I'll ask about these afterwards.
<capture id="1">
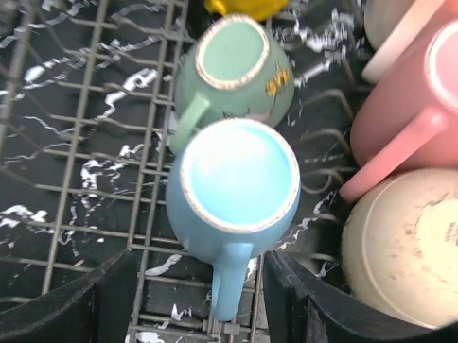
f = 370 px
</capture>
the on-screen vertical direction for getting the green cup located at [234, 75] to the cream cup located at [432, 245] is down
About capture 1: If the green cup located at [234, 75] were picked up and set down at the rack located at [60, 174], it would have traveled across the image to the left.
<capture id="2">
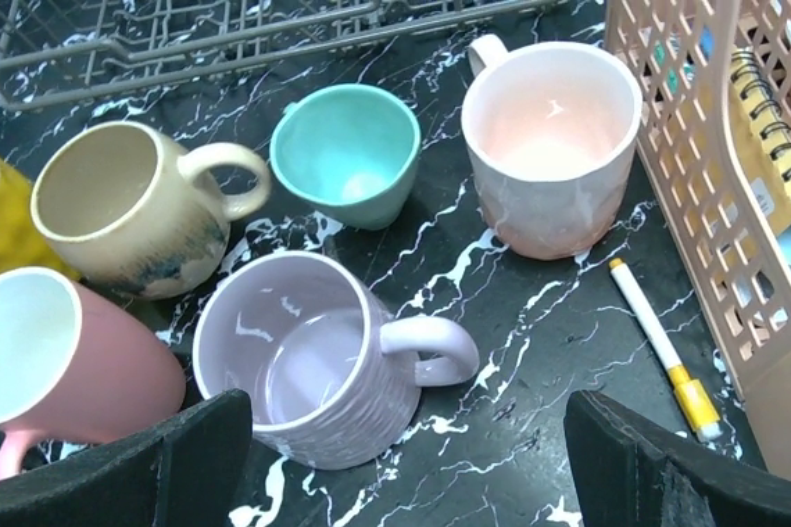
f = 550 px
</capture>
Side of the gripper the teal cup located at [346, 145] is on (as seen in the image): left
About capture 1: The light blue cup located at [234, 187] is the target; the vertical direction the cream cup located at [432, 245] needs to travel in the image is up.
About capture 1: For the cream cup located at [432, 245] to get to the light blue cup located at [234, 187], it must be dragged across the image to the left.
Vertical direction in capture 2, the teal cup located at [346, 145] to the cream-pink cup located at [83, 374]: down.
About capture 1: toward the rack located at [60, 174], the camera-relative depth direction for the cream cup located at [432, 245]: farther
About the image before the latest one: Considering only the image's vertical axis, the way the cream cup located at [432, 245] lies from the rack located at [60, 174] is down.
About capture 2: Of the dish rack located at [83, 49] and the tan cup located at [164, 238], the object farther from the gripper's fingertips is the dish rack.
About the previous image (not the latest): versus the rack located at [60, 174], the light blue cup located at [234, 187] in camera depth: closer
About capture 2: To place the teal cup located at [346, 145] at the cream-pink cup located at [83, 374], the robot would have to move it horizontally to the left in the image.
